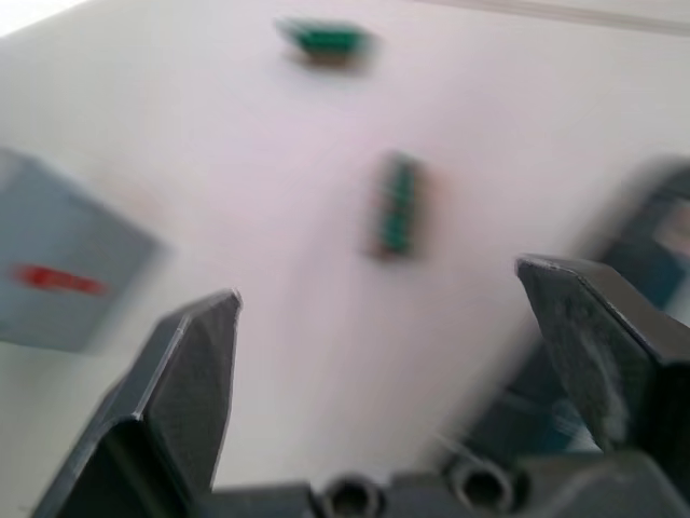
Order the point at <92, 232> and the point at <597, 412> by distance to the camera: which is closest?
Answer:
point at <597, 412>
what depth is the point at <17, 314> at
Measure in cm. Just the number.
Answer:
19.1
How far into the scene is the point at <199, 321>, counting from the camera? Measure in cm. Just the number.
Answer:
8.1
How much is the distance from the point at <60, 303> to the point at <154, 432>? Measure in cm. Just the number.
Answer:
18.2
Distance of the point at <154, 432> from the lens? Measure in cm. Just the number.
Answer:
6.1
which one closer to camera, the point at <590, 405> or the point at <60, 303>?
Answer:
point at <590, 405>
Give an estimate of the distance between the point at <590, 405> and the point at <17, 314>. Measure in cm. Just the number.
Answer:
22.4
